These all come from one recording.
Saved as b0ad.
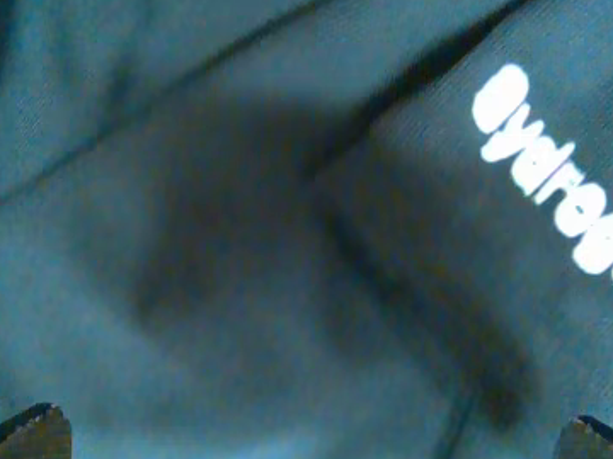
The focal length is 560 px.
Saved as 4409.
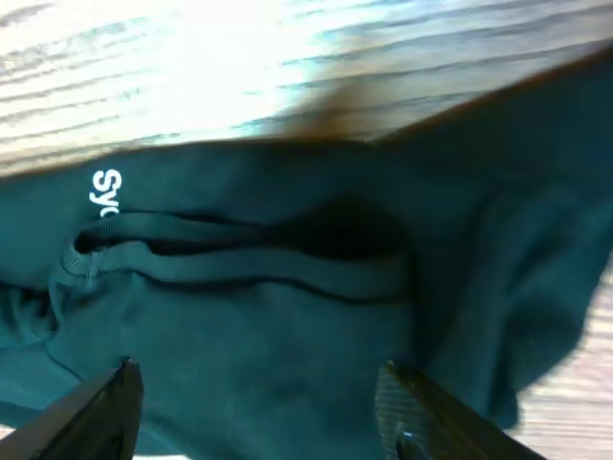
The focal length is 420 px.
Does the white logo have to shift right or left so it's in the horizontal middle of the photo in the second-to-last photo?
left
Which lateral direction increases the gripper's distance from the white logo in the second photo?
right
